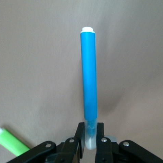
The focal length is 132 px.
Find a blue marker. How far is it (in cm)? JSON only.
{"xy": [89, 78], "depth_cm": 12.7}
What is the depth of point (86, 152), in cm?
20.2
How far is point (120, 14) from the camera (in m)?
0.188
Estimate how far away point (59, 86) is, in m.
0.187
